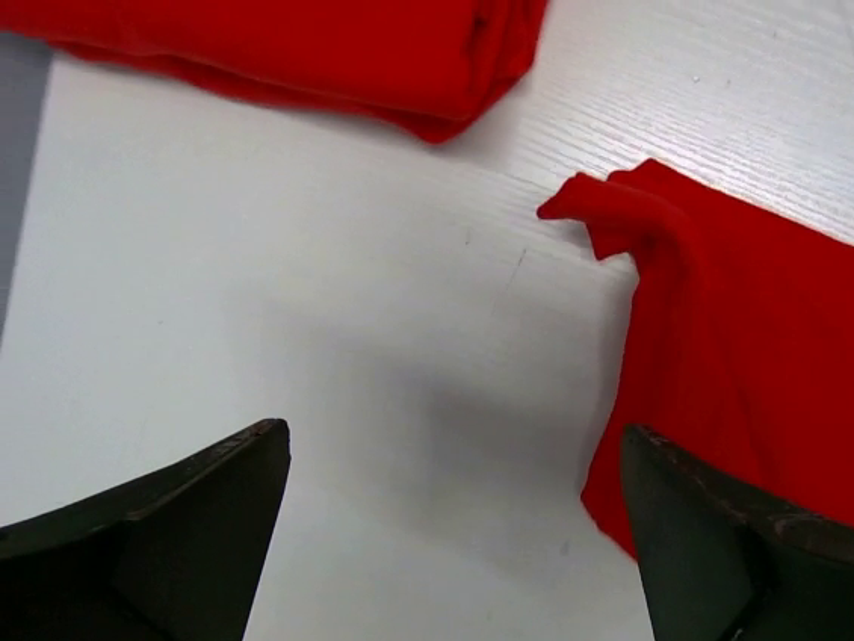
[request] Compute the lateral displacement of the red cloth near column 791, row 356 from the center of the fingertips. Measure in m.
[reply] 0.131 m right.
